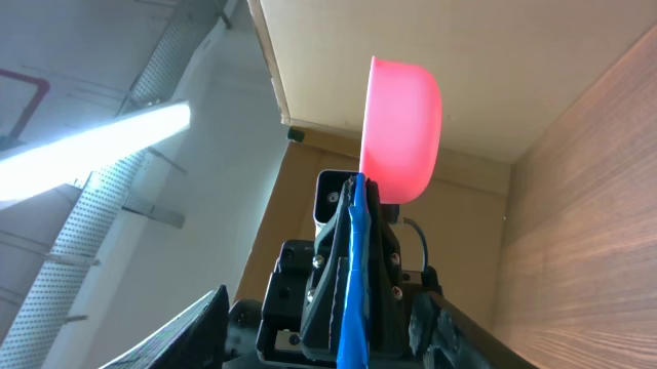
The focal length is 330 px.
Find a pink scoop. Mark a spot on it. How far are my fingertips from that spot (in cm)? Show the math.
Where the fingertips would meet: at (324, 305), depth ≈ 9.5 cm
Pink scoop: at (402, 106), depth ≈ 15.0 cm
Forward = object depth - fingertip depth = 15.0 - 9.5 = 5.5 cm
Right of the fingertips ≈ 3.5 cm
Down from the fingertips ≈ -7.0 cm
Total distance = √(forward² + right² + down²) = √(5.5² + 3.5² + (-7.0)²) = 9.6 cm
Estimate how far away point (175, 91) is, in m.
2.180
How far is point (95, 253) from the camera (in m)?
1.885
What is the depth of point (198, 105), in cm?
252.6
